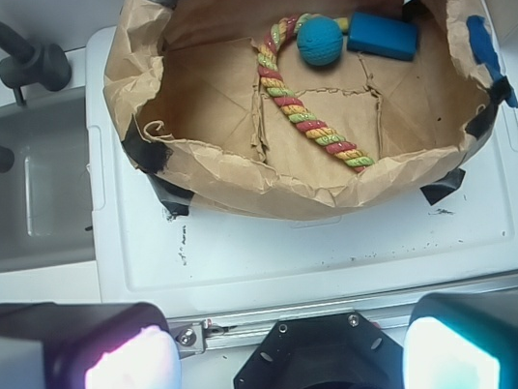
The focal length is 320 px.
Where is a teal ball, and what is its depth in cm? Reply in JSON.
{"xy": [319, 36], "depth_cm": 26.0}
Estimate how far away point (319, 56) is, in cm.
27.0
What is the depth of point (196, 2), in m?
0.263
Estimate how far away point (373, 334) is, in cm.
25.5
